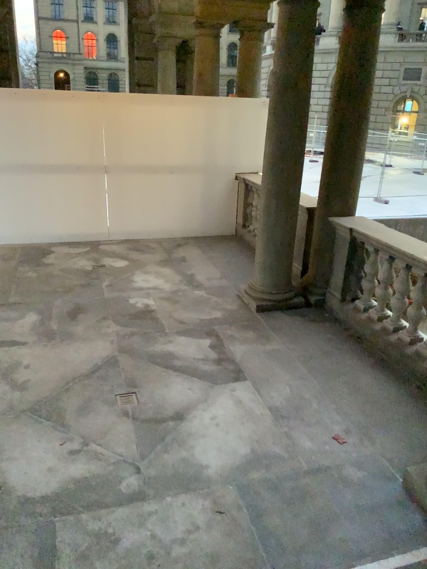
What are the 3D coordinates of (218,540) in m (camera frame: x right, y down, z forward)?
(0.03, 1.33, 2.39)

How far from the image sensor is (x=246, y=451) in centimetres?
302

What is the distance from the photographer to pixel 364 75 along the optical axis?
14.6 feet

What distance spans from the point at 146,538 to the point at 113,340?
214cm

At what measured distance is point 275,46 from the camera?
426cm

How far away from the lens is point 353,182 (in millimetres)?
4844

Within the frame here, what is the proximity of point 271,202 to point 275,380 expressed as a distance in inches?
72.2

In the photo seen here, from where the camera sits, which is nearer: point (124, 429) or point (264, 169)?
point (124, 429)

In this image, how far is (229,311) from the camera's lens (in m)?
4.94

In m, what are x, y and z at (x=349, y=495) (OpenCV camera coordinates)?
(0.78, 1.25, 2.70)

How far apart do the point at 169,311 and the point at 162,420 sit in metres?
1.72

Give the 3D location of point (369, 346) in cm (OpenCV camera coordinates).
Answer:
(144, 63, 434)

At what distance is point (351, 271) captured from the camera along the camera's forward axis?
4.83 m

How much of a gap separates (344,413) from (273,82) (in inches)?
117

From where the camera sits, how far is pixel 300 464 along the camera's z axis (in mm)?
2914

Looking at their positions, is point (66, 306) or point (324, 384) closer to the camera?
point (324, 384)

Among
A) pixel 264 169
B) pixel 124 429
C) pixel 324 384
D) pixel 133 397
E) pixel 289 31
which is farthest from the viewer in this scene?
pixel 264 169

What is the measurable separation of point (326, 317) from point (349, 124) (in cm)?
197

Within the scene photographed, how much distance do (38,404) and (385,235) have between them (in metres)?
3.22

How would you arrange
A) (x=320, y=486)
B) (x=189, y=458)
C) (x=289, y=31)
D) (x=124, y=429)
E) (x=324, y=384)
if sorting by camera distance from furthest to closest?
(x=289, y=31) → (x=324, y=384) → (x=124, y=429) → (x=189, y=458) → (x=320, y=486)

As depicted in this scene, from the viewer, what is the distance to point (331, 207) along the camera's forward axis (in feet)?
16.3

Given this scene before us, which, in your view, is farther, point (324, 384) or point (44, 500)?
point (324, 384)

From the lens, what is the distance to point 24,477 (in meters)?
2.72
